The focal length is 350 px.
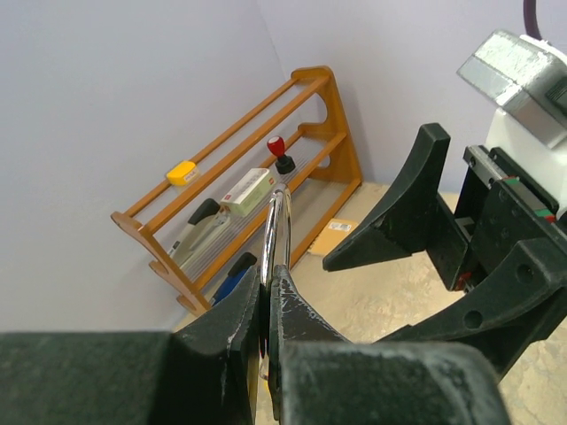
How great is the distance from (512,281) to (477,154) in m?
0.080

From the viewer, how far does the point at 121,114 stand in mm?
625

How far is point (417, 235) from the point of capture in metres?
0.246

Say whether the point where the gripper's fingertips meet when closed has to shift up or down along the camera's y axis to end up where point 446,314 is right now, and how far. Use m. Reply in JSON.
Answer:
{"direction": "down", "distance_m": 0.023}

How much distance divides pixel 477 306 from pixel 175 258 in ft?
1.769

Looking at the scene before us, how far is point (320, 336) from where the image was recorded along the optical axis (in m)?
0.077

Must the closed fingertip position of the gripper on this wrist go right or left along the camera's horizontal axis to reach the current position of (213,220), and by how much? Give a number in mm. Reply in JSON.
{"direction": "left", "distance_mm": 133}

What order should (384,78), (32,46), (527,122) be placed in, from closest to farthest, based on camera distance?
(527,122)
(32,46)
(384,78)

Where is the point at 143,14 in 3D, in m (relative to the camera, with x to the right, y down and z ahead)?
(-0.261, -0.364, 0.618)

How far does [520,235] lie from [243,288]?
12.8 cm

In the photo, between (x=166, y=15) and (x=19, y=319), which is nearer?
(x=19, y=319)

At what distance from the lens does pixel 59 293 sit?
0.606 metres

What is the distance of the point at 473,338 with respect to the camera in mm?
170

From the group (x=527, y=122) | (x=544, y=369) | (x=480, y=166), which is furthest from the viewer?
(x=544, y=369)

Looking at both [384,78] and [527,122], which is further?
[384,78]

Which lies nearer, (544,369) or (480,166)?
(480,166)

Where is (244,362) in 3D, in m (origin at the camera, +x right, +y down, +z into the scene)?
(-0.008, 0.027, 0.064)

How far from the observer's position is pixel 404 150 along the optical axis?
79.3cm

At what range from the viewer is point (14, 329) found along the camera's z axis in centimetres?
56.7

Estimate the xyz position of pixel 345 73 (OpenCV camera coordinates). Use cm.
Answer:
(12.8, -31.5, 75.8)

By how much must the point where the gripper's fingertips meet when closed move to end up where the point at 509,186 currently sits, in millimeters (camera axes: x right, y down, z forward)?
(112, -38, 12)

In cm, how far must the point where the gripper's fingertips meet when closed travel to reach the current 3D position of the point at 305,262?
60.0

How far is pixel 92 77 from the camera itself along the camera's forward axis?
580mm

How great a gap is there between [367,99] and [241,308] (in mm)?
756

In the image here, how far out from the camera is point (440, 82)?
63.7 cm

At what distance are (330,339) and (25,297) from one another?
0.678 meters

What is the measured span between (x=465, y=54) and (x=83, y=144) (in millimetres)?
671
